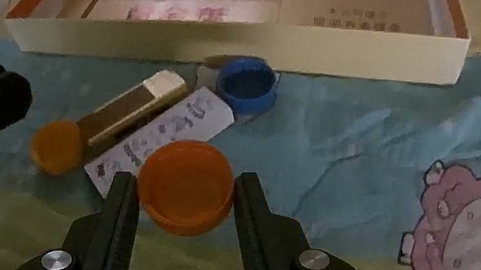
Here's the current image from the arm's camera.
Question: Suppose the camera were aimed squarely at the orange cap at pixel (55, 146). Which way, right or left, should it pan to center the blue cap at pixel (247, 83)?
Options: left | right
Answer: right

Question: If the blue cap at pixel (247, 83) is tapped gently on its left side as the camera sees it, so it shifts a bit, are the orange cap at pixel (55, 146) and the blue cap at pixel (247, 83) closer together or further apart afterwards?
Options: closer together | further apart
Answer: further apart

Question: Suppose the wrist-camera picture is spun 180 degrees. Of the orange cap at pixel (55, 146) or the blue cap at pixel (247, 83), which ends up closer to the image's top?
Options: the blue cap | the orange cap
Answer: the orange cap

